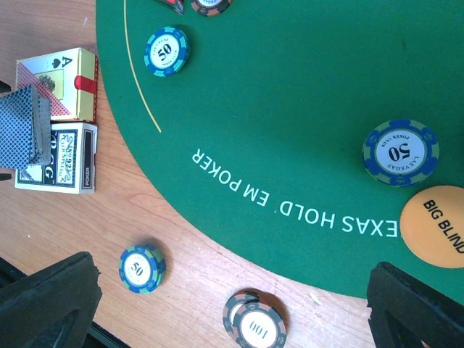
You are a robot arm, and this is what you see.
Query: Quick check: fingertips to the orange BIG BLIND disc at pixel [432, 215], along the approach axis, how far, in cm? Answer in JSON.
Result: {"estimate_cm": 7.4}
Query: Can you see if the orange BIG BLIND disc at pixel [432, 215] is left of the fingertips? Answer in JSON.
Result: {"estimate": false}
